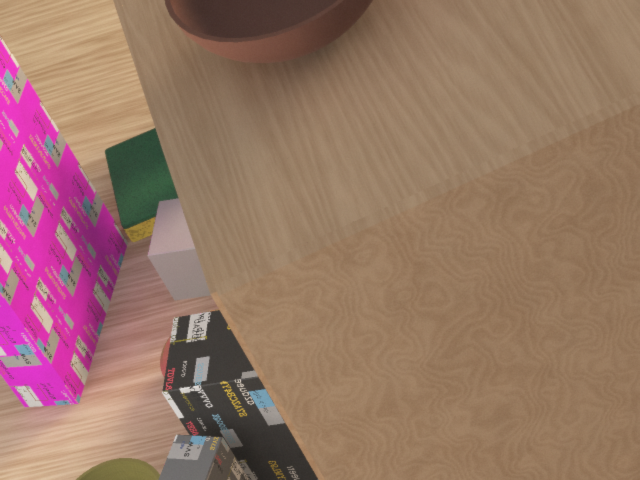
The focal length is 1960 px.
What's nearer the camera in this picture, the spot at (574, 146) or the spot at (219, 368)?
Answer:
The spot at (574, 146), I think.
Length of the straight line joining the spot at (20, 286) and the spot at (582, 318) (m)?
Answer:
~0.69 metres
At what distance from the camera does the spot at (163, 166) appear (m)?
Answer:
Its depth is about 1.79 metres.
What is the range offset of the spot at (20, 286) behind the spot at (582, 318) (m)?
Answer:
Roughly 0.58 metres.
I'd like the distance from the camera to the spot at (296, 458). Report lengths in m.
Answer:
1.42 metres, roughly.
